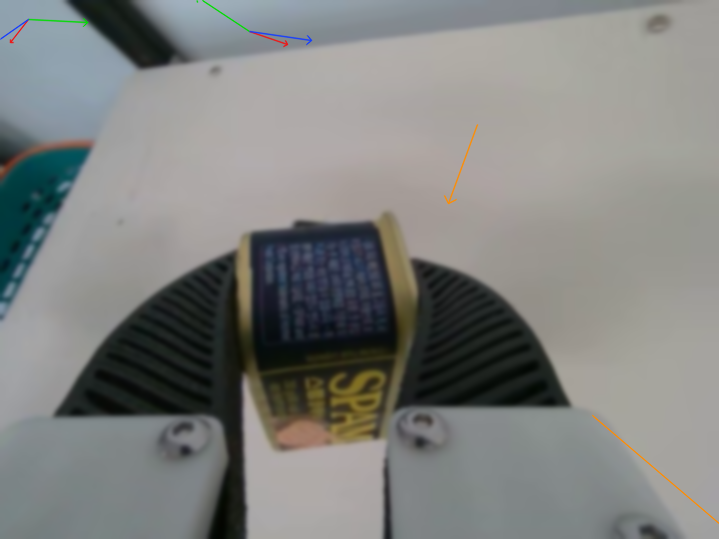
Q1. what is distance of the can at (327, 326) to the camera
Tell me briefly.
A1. Somewhere near 10.8 cm.

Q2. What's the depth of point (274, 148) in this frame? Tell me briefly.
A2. 42.7 cm from the camera.

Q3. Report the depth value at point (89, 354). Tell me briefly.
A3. Around 42.5 cm.

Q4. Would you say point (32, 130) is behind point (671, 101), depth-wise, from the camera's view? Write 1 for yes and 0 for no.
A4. 1

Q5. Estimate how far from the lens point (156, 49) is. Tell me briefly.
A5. About 56.5 cm.

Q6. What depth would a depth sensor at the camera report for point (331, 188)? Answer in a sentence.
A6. I'd estimate 38.0 cm.

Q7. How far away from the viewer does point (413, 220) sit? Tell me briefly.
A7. Depth: 33.6 cm.

